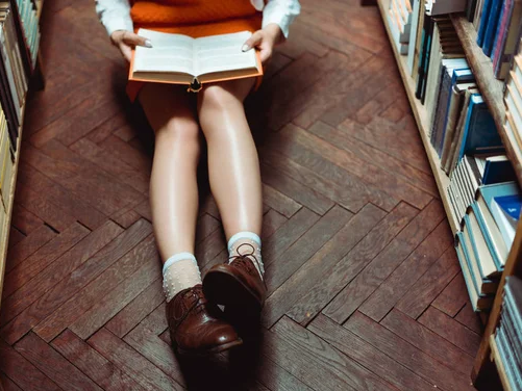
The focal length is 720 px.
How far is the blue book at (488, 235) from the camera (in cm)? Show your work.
Endpoints: (474, 201), (503, 266)
Physical size ≈ 15.0 cm
Apparent size = √((503 − 474)² + (266 − 201)²) = 71 px
Distance from the camera = focal length × physical size ÷ apparent size = 720 × 15.0 ÷ 71 = 152.1 cm
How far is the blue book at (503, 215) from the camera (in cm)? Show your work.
Endpoints: (480, 186), (510, 246)
Physical size ≈ 14.2 cm
Apparent size = √((510 − 480)² + (246 − 186)²) = 67 px
Distance from the camera = focal length × physical size ÷ apparent size = 720 × 14.2 ÷ 67 = 152.6 cm
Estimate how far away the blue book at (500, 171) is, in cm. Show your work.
Endpoints: (481, 178), (515, 178)
Physical size ≈ 7.6 cm
Apparent size = 515 − 481 = 34 px
Distance from the camera = focal length × physical size ÷ apparent size = 720 × 7.6 ÷ 34 = 160.9 cm
